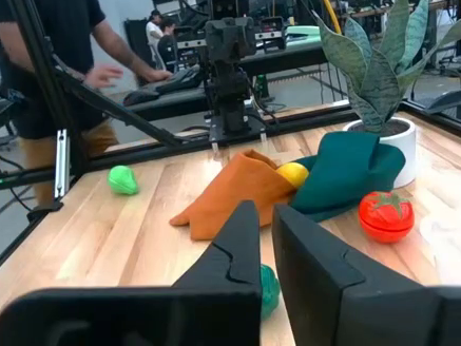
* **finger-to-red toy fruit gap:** 29 centimetres.
